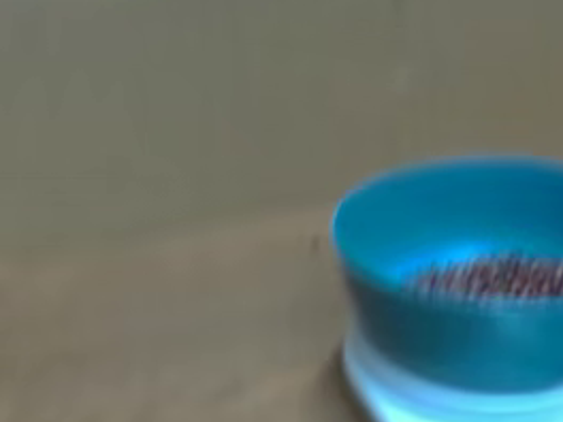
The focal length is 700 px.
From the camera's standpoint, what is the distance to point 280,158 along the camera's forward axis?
2.087 ft

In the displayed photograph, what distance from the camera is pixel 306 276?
52.9 centimetres

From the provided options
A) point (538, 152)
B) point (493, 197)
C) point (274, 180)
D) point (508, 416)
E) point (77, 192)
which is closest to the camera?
point (508, 416)

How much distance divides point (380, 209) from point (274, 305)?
12.3cm

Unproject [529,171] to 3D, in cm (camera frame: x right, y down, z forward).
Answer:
(14.6, -2.3, 41.5)

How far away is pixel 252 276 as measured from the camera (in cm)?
53.6

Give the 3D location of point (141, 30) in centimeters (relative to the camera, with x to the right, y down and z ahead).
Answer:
(-11.3, -14.4, 56.7)

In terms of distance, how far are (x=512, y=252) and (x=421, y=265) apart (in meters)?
0.056

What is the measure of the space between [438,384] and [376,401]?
0.133 feet

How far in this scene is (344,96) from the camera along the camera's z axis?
2.072 ft

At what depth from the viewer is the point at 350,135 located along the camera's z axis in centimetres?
64.7

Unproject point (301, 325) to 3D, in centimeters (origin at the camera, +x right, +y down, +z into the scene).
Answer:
(1.3, 7.8, 46.7)

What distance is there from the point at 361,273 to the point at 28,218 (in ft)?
1.239

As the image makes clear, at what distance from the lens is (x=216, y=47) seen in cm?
58.7

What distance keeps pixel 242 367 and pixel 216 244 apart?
0.188 meters

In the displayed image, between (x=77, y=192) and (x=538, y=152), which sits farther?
(x=538, y=152)

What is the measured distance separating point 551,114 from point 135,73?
0.402 m

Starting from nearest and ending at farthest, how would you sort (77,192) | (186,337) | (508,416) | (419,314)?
(419,314), (508,416), (186,337), (77,192)

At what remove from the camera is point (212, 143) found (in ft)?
2.018

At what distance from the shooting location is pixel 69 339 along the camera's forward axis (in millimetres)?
474

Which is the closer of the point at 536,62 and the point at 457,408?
the point at 457,408

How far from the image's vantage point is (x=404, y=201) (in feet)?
1.377

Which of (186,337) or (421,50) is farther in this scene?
(421,50)
